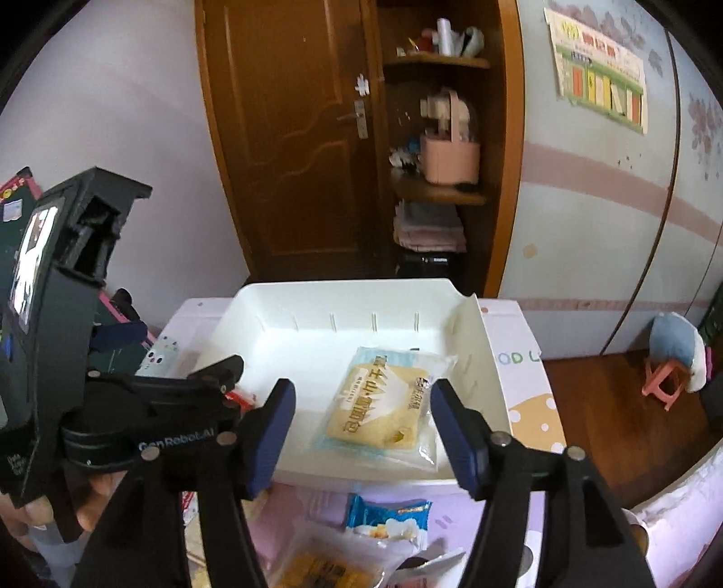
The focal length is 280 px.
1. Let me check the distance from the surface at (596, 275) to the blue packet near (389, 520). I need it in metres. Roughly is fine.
1.07
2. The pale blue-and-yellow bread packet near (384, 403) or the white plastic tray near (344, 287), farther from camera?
white plastic tray
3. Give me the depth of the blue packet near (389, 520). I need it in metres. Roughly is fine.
0.19
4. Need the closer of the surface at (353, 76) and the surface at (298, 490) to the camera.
surface at (298, 490)
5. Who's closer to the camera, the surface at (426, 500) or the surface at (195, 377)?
surface at (195, 377)
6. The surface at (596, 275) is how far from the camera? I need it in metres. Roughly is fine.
0.75
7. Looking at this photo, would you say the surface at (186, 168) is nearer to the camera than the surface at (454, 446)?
no
